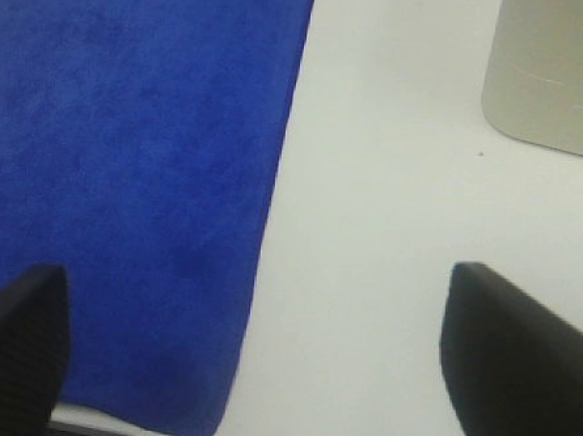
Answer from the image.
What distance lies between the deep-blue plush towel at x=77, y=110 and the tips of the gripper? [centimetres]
Approx. 38.9 centimetres
